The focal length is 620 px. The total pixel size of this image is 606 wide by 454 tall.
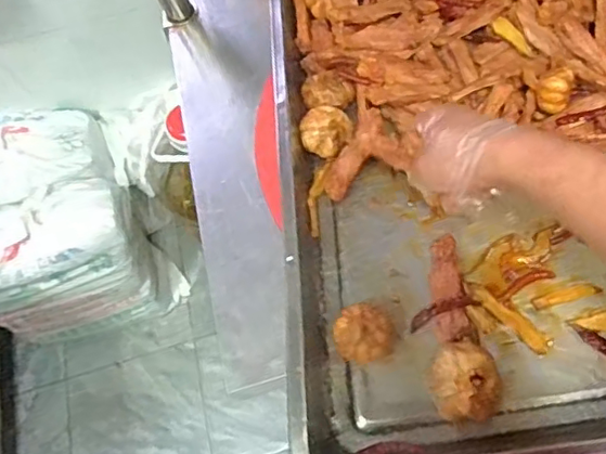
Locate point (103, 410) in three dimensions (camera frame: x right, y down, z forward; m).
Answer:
(-0.428, 0.400, 1.554)

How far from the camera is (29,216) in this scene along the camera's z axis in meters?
1.30

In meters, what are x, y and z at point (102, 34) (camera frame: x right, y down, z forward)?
(-0.393, -0.395, 1.313)

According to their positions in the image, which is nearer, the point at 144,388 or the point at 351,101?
the point at 351,101

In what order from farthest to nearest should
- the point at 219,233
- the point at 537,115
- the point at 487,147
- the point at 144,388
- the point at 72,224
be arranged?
the point at 144,388
the point at 72,224
the point at 219,233
the point at 537,115
the point at 487,147

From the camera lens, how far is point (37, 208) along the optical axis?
1.30 m

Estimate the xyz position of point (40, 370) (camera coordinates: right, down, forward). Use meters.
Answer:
(-0.577, 0.314, 1.595)

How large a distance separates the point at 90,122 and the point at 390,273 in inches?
40.21

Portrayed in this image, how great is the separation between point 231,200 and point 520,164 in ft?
1.40

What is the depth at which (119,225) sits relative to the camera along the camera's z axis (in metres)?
1.34

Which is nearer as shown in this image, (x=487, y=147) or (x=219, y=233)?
(x=487, y=147)

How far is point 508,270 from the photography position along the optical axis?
567 mm

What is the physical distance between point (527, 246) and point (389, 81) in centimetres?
21.3

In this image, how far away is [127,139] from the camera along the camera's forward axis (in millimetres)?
1430

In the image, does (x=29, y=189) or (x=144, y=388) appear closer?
(x=29, y=189)

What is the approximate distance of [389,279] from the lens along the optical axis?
587 mm

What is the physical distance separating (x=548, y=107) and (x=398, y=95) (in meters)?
0.15

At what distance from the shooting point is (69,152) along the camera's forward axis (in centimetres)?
136.4

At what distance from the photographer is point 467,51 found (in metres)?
0.63

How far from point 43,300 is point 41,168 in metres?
0.27

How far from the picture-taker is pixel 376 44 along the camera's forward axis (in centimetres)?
65.0

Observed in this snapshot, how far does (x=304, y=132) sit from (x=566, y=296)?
0.962ft

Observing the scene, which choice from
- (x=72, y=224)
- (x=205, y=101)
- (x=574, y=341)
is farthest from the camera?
(x=72, y=224)
